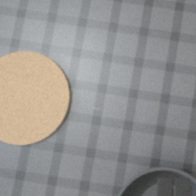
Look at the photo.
(1) Find out if the coaster at (23, 98) is farther than 19 centimeters from the camera
[A] Yes
[B] No
Solution: A
(2) In this picture, how far from the camera is point (136, 10)?
[A] 54 centimeters
[B] 29 centimeters
Solution: B
(3) is point (83, 69) further away than 22 centimeters from cam
[A] Yes
[B] No
Solution: A
(4) depth of point (23, 139)
[A] 145 centimeters
[B] 67 centimeters
[C] 31 centimeters
[D] 14 centimeters
Solution: C
(5) how far is it point (136, 10) to point (83, 69)
[A] 31 centimeters
[B] 13 centimeters
[C] 9 centimeters
[D] 20 centimeters
Solution: C
(6) Judging from the image, how far is the coaster at (23, 98) from point (23, 139)?
[A] 3 centimeters
[B] 4 centimeters
[C] 7 centimeters
Solution: B
